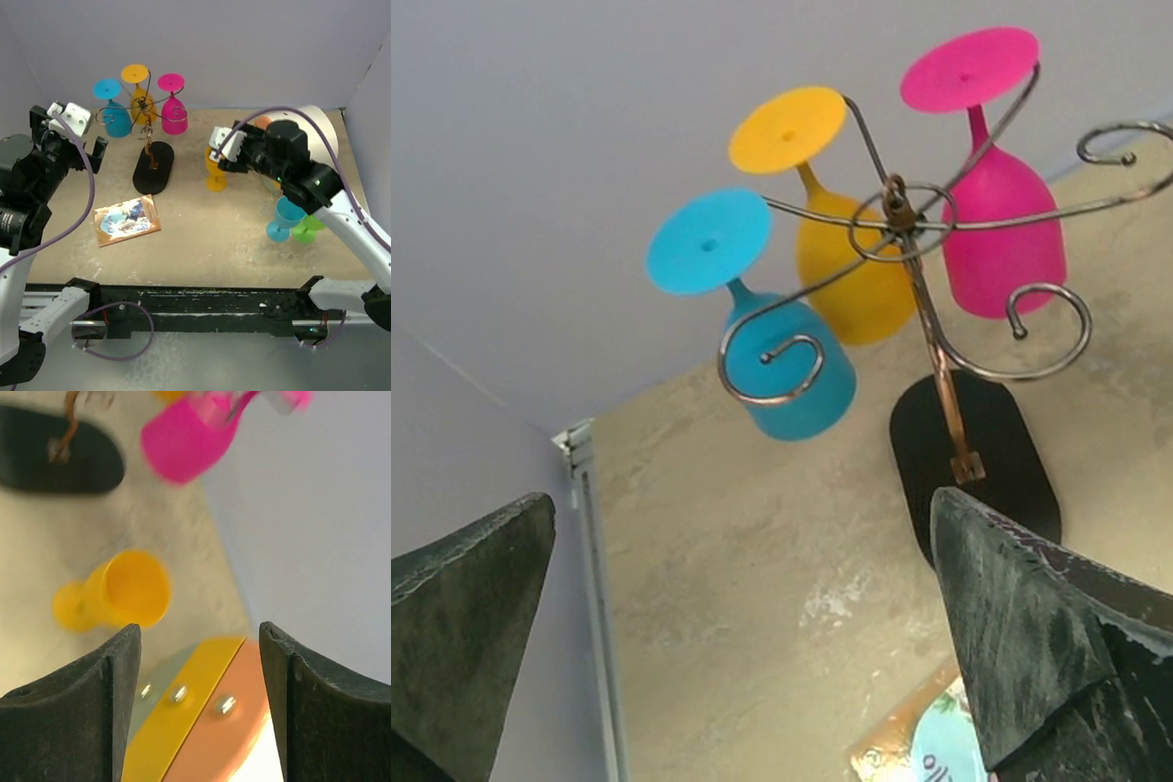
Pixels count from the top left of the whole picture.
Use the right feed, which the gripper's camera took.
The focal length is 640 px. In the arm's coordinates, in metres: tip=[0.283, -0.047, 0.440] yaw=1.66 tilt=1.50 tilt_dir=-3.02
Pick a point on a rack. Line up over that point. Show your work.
Rack: at (898, 212)
Spot straight below the gripper: (976, 759)
Offset right in the picture ~ 0.043 m, ignoring height (the point only appears left of the landing spot because of the viewpoint)
Offset up in the picture ~ 0.197 m
Picture right, in the arm's axes = (cos(yaw), sin(yaw)) = (cos(1.66), sin(1.66)) = (-0.089, 0.996)
Picture up, in the arm's axes = (-sin(yaw), cos(yaw)) = (-0.996, -0.089)
Move = offset right * picture right + offset up * picture up = 0.043 * (-0.089, 0.996) + 0.197 * (-0.996, -0.089) = (-0.200, 0.025) m
New position = tip + move = (0.283, -0.047) + (-0.200, 0.025) = (0.083, -0.022) m
Length of the move = sqrt((-0.200)**2 + 0.025**2) = 0.202 m
Lined up to begin with (within 0.02 m)? 0.202 >= 0.02, so no
